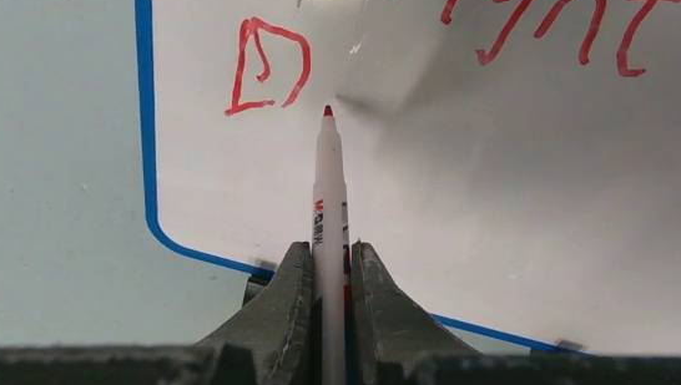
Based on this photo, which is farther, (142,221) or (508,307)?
(142,221)

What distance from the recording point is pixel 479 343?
0.904ft

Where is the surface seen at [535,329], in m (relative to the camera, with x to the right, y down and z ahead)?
(0.092, 0.064, 0.252)

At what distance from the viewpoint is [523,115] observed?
7.05 inches

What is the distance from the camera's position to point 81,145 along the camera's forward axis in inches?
10.93

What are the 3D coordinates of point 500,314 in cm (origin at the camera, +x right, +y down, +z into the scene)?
(7.4, 5.7, 24.9)

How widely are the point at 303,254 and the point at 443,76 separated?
0.08 metres

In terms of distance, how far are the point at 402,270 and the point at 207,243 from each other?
0.297ft

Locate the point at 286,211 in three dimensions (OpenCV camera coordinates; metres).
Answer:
(-0.023, 0.008, 0.228)

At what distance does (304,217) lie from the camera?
228 mm

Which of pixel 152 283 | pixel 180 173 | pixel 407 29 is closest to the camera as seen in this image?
pixel 407 29

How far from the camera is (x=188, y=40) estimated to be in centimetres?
18.0

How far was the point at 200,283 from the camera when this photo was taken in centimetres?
27.3

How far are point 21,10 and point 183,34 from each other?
163 mm

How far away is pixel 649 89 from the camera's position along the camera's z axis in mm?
165

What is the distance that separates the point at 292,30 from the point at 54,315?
0.20 m

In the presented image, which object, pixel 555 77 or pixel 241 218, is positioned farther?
pixel 241 218

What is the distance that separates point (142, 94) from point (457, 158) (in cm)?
11.8

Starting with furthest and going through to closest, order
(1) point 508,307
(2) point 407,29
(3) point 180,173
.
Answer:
(1) point 508,307, (3) point 180,173, (2) point 407,29

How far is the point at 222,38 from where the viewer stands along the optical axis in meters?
0.18

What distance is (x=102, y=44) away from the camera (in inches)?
11.15

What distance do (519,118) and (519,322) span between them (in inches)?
4.43
